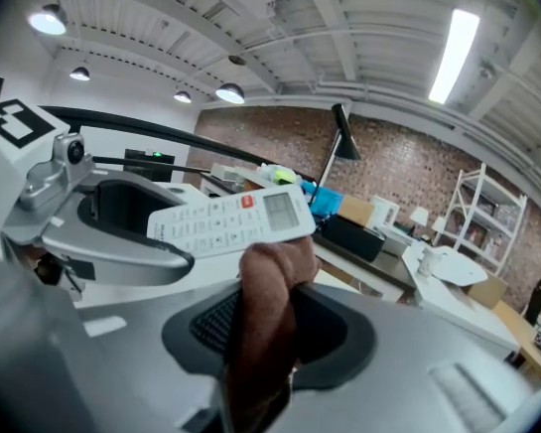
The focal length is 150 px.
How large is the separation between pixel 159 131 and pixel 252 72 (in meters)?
2.970

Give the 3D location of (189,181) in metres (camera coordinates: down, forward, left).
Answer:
(-1.335, 5.245, 3.132)

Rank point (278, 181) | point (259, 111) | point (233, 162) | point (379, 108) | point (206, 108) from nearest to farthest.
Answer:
1. point (278, 181)
2. point (379, 108)
3. point (259, 111)
4. point (233, 162)
5. point (206, 108)

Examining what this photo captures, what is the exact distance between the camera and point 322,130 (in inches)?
100.92

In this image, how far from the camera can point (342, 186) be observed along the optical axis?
2.426 metres

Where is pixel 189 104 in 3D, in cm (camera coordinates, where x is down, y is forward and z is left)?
(-417.3, 437.1, 306.5)

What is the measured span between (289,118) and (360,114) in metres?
1.504

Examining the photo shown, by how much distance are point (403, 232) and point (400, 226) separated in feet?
0.644

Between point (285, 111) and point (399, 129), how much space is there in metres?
2.366

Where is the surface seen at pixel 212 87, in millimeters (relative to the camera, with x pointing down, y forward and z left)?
(-3875, 3473, 1742)

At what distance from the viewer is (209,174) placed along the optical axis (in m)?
0.938

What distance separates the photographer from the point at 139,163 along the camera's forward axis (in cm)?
69.9

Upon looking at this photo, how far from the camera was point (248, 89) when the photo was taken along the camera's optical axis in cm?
354.0

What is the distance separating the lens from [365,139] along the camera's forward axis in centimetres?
213.1

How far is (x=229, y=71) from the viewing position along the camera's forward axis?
272.3 cm

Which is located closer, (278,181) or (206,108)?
(278,181)

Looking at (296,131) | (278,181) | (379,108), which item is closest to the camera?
(278,181)

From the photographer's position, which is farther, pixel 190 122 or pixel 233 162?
pixel 190 122

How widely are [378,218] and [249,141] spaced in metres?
3.609

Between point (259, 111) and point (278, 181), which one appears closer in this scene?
point (278, 181)

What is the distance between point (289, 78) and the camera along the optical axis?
2589 mm

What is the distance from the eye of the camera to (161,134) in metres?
0.658

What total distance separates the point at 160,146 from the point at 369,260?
22.623ft
